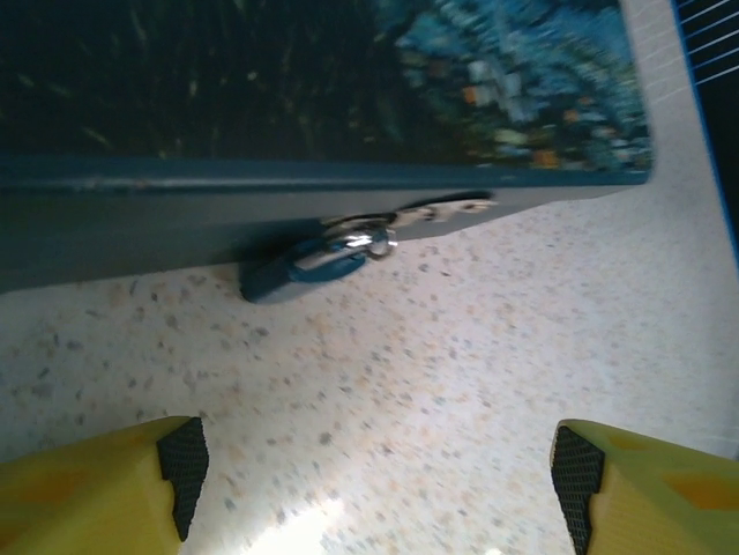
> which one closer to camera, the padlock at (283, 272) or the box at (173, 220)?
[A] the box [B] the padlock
[A]
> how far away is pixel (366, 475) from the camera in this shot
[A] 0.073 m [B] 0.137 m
[B]
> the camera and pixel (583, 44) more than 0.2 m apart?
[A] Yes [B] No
[B]
